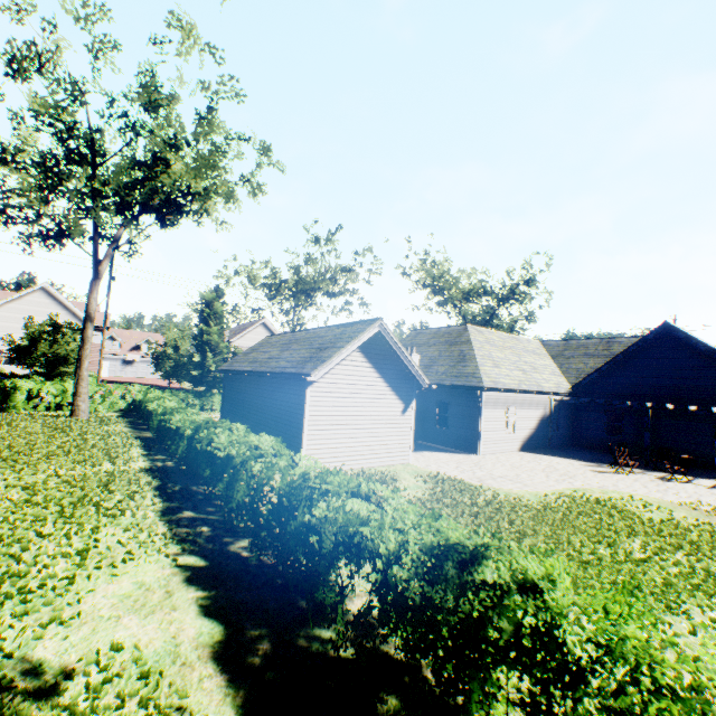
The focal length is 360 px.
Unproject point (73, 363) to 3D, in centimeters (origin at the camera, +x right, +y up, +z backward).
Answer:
(-2060, -36, -2591)

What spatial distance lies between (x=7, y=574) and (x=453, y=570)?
5.88 m

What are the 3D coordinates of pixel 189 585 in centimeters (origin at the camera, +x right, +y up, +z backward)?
(-250, -338, -532)

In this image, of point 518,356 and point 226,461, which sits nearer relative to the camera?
point 226,461

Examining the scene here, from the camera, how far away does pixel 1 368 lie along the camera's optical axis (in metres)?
41.2

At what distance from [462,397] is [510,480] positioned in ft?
20.6

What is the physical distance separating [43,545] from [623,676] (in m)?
8.14

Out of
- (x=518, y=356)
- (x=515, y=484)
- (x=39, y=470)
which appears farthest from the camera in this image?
(x=518, y=356)

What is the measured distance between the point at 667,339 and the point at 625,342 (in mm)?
5611

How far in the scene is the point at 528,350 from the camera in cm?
2731

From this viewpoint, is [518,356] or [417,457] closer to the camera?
[417,457]

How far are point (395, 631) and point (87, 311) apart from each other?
25091 millimetres

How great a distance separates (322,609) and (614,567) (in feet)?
19.3

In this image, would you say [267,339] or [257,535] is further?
[267,339]

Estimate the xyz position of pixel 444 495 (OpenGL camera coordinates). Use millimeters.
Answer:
(2651, -4190, -10945)

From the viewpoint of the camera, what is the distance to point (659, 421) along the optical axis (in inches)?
798

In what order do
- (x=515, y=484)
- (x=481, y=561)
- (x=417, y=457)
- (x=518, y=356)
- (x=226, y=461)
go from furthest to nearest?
(x=518, y=356)
(x=417, y=457)
(x=515, y=484)
(x=226, y=461)
(x=481, y=561)

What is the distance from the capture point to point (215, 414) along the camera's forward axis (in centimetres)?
2755

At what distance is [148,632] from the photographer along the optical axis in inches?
169

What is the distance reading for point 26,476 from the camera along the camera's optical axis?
8.73 meters

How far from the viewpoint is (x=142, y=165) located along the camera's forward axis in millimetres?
22938

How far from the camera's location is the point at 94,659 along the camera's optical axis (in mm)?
3746

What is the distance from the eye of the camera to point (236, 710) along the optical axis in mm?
3447
